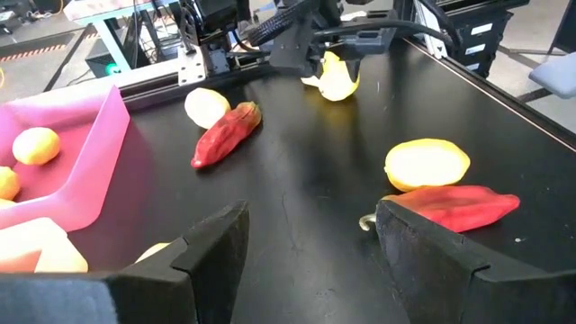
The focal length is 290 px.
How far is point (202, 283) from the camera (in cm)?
6.3
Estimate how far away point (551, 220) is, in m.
0.27
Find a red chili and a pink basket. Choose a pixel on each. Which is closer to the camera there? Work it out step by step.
Red chili: at (238, 121), depth ≈ 40.0 cm
Pink basket: at (75, 121), depth ≈ 50.6 cm
Comparison: 40.0 < 50.6
Answer: red chili
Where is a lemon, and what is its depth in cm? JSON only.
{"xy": [427, 161], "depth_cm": 28.3}
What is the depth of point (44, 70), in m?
2.97
